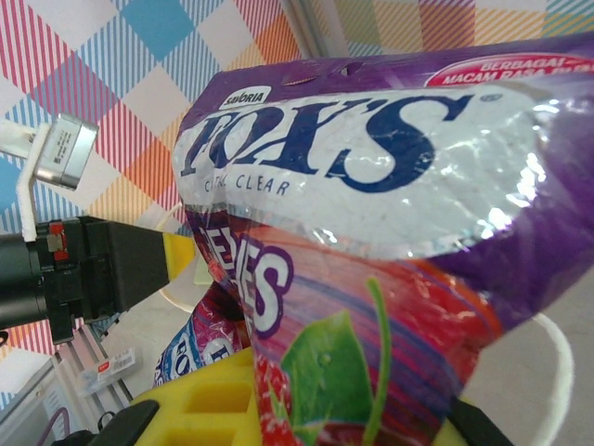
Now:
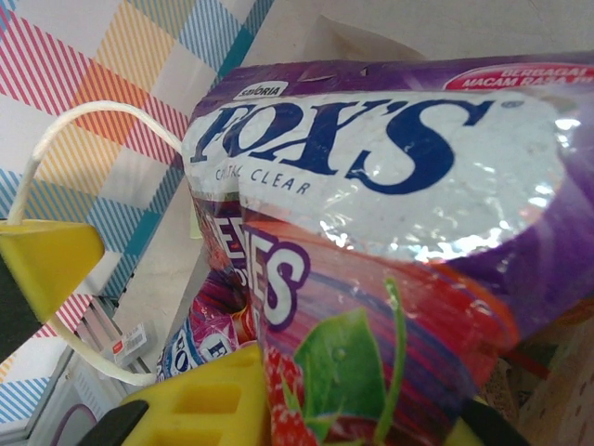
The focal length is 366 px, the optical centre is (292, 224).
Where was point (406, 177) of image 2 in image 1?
moved
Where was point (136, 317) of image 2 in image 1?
[126, 343]
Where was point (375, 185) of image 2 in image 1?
moved
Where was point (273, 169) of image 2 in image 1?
moved
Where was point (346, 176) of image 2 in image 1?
moved
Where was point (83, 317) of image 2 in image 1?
[67, 340]
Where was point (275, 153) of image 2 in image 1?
moved
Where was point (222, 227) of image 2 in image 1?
moved
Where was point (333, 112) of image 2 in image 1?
moved
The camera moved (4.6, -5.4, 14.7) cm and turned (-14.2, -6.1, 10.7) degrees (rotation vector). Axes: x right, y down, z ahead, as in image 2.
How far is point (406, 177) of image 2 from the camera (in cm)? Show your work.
Same point in image 1: it moved, so can't triangulate
Estimated depth ≈ 5.8 cm
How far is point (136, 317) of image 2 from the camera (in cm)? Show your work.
Same point in image 1: (126, 343)
Lens distortion: small
Corrected for the turn = (126, 343) rotated by (14.2, 6.1, -10.7) degrees = (193, 269)
Disparity in x = 193 - 136 = 57 px
Pixels from centre = 193 - 292 = -99 px
Depth = (focal length · move right - pixels from centre · move ahead) / disparity = (366 · 4.6 - (-99) · 14.7) / 57 = (1683.6 - (-1455.3)) / 57 = 3138.9 / 57 = 55.1 cm
